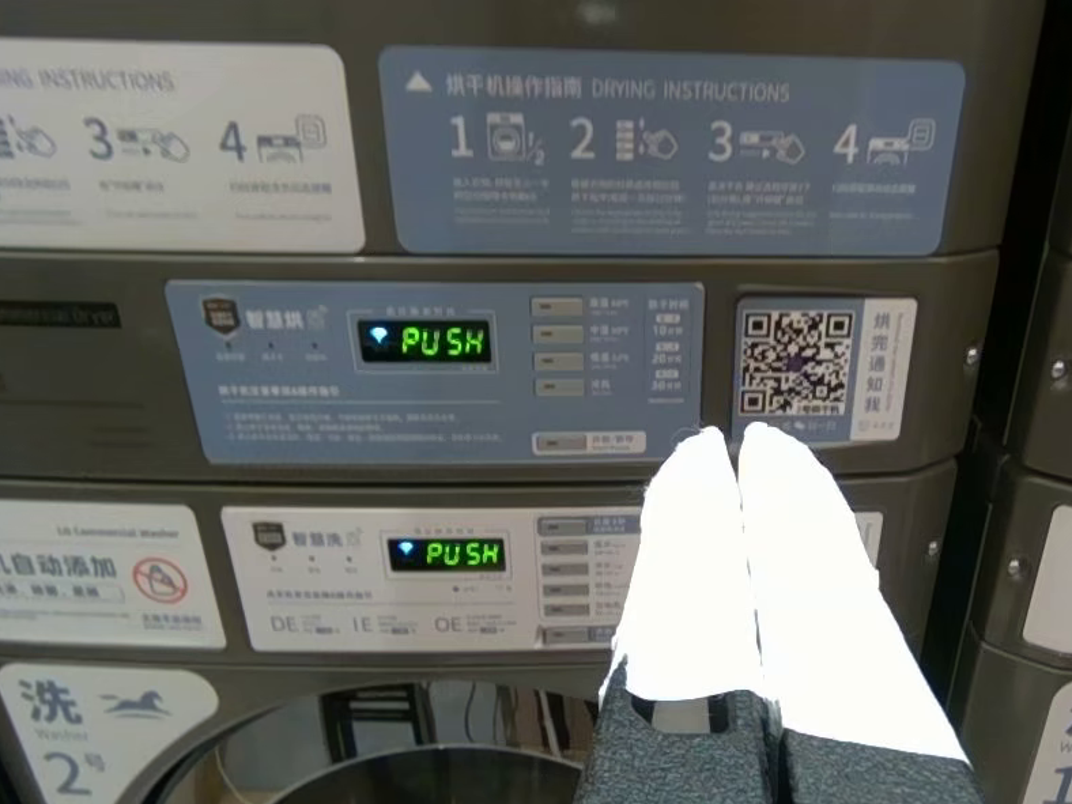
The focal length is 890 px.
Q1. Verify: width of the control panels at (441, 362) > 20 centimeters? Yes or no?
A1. no

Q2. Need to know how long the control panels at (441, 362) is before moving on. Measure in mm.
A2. approximately 280 millimeters

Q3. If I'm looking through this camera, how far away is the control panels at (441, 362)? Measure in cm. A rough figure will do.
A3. approximately 48 centimeters

